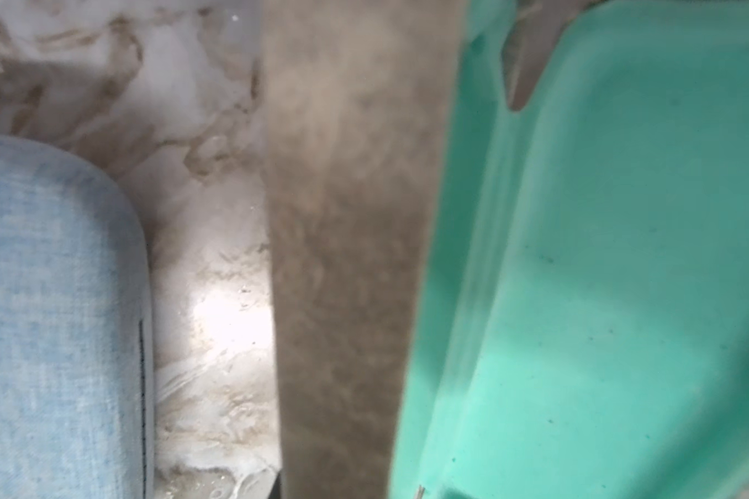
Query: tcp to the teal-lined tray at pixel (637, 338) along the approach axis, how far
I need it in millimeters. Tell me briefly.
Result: Close to 30 millimetres.
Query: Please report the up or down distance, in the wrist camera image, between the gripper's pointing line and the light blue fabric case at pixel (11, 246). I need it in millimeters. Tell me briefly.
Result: Nudge it 56 millimetres up.
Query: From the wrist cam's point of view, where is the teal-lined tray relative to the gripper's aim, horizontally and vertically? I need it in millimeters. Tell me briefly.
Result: Just 93 millimetres to the right and 23 millimetres up.
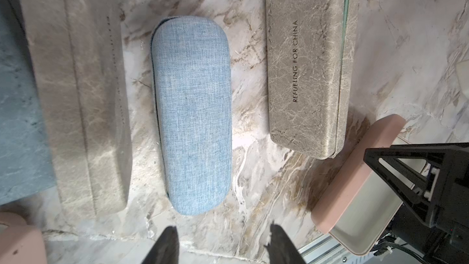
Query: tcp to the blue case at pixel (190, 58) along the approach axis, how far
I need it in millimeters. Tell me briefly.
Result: Close to 93 millimetres.
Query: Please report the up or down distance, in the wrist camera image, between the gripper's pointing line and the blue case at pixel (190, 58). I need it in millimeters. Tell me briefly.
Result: Nudge it 50 millimetres up.
